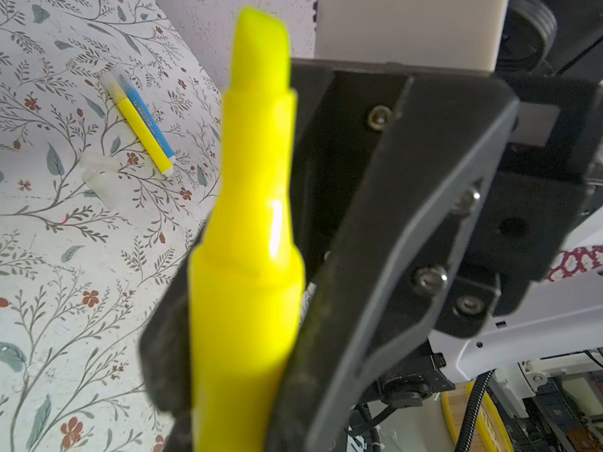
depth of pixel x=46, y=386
I'd estimate 19.4 cm.

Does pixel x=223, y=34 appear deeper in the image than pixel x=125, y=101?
yes

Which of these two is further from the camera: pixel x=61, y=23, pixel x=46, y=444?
Looks like pixel x=61, y=23.

